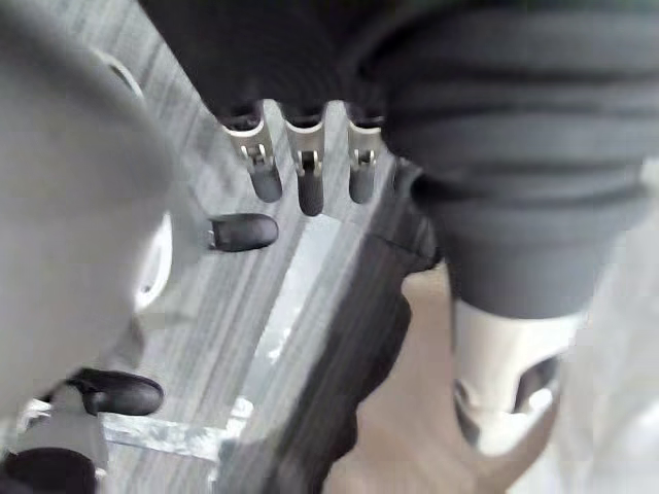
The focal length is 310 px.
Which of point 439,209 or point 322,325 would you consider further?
point 322,325

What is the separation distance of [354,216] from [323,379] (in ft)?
1.149

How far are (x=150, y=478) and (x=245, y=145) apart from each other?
28.00 inches

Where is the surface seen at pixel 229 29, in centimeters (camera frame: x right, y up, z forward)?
(-2.3, 4.8, 6.6)

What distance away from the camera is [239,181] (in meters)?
0.561

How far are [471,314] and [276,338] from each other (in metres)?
0.594

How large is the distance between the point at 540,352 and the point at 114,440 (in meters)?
0.718

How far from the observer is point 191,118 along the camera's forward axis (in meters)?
0.522

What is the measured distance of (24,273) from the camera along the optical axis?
0.141 m

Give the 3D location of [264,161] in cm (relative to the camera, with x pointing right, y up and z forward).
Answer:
(-3.6, 4.5, 14.8)

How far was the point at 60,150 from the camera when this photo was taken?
0.509 ft

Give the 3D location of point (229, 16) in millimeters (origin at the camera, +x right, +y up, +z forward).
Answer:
(-22, 48, 63)

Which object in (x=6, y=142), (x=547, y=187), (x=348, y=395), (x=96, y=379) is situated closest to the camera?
(x=547, y=187)

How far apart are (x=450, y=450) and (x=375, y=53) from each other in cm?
36.2

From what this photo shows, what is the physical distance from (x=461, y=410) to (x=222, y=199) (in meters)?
0.549

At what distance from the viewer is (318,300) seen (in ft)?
2.091

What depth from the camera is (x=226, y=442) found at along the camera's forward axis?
61.9 cm

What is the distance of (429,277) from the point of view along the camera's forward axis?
39.8cm

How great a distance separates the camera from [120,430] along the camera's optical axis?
0.549 m

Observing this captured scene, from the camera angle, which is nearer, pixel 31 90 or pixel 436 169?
pixel 436 169

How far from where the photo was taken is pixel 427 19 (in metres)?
0.047

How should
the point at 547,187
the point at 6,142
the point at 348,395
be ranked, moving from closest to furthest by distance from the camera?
the point at 547,187
the point at 6,142
the point at 348,395

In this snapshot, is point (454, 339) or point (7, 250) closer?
point (454, 339)
